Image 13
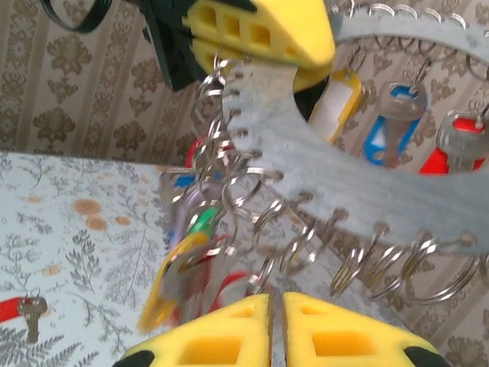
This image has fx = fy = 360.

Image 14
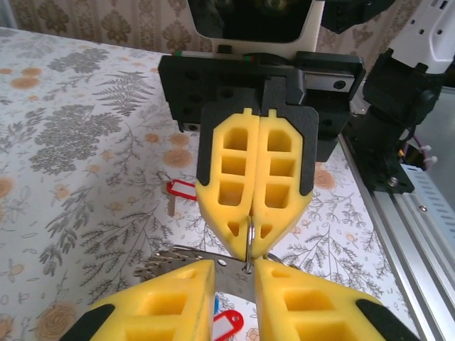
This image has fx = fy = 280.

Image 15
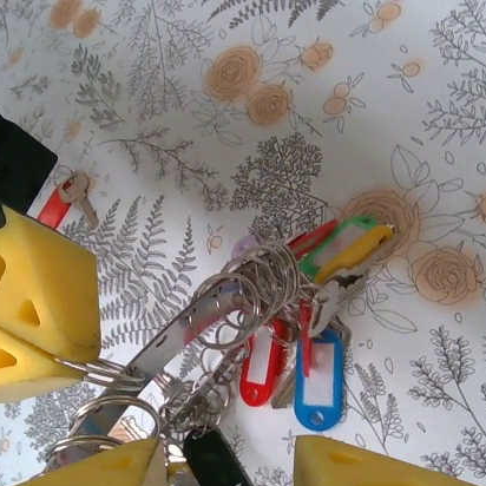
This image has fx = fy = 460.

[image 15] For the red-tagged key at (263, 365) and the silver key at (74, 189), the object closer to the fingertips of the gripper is the red-tagged key.
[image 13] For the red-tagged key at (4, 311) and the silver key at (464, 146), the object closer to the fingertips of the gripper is the silver key.
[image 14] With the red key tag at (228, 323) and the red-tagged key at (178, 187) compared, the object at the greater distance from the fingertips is the red-tagged key.
